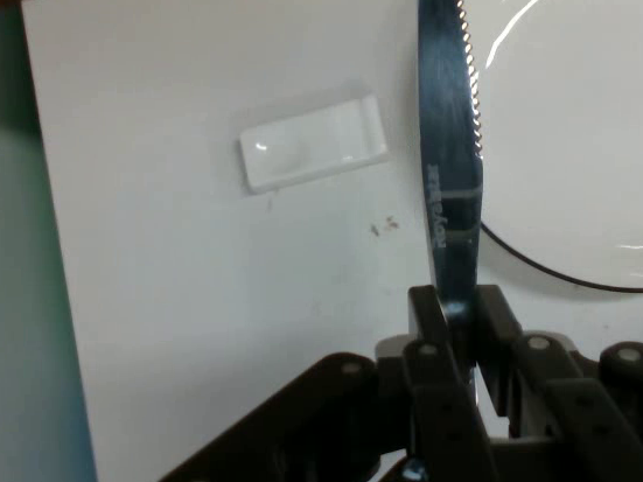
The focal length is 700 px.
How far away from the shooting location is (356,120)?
0.346 m

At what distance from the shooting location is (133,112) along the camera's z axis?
39.4 cm

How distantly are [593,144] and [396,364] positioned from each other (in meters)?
0.221

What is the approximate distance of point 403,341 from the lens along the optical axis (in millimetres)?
166

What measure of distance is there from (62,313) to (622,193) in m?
0.342

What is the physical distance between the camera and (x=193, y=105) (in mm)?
385

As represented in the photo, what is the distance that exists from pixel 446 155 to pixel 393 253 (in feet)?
0.592

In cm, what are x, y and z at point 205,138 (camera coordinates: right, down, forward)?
(-6.2, -5.5, 38.2)

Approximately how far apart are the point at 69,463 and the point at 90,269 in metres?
0.142

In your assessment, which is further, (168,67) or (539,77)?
(168,67)

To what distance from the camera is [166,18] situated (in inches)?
15.44

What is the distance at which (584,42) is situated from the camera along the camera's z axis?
0.334 meters

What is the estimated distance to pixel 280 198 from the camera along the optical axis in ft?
1.210

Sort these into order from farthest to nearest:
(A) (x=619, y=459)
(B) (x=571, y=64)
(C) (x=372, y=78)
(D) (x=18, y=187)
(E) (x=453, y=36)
(D) (x=18, y=187) → (C) (x=372, y=78) → (B) (x=571, y=64) → (E) (x=453, y=36) → (A) (x=619, y=459)

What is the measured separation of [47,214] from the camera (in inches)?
18.49

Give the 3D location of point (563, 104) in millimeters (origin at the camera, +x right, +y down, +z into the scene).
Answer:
(114, -65, 334)

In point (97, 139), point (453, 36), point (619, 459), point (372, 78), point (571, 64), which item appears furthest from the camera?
point (97, 139)

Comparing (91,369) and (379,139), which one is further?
(91,369)

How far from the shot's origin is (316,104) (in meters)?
0.369

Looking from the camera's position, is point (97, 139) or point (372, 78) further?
point (97, 139)

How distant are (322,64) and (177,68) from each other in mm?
81

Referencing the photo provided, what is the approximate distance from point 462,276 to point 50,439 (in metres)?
0.352

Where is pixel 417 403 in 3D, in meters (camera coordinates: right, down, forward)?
(0.016, 0.028, 0.121)
